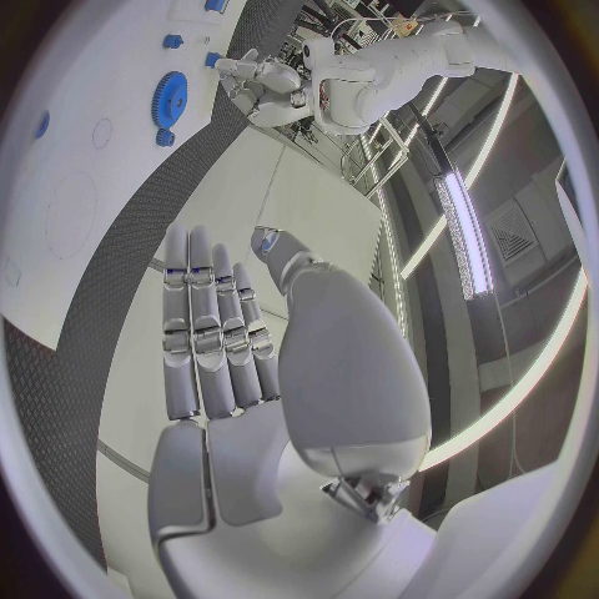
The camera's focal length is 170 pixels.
The range from the camera to the spot at [328, 211] is one hundred twenty-one centimetres.
From the camera's viewpoint, the farther of the spot at [366, 277] and the spot at [442, 267] is the spot at [442, 267].
Seen from the camera, the spot at [258, 286] lies at a depth of one hundred seven centimetres.
The distance between the lens and the spot at [342, 241] is one hundred twenty-eight centimetres.
